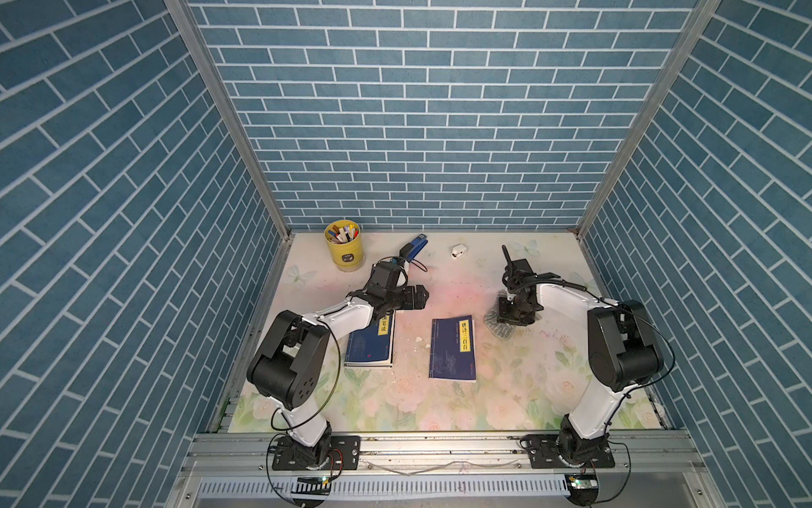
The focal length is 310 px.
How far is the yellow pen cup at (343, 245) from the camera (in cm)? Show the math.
Edges: (341, 218), (345, 272)
Real size ≈ 18.3 cm
Size in pixels = √((345 − 341)² + (272 − 218)²) = 54 px
Distance = focal length × real size ÷ size in pixels = 310 × 18.3 ÷ 54 = 105.1 cm
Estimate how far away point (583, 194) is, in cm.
114.0
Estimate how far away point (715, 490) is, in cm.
71.6
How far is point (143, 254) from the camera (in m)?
0.63
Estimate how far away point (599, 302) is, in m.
0.56
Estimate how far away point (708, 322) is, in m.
0.72
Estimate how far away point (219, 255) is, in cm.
86.7
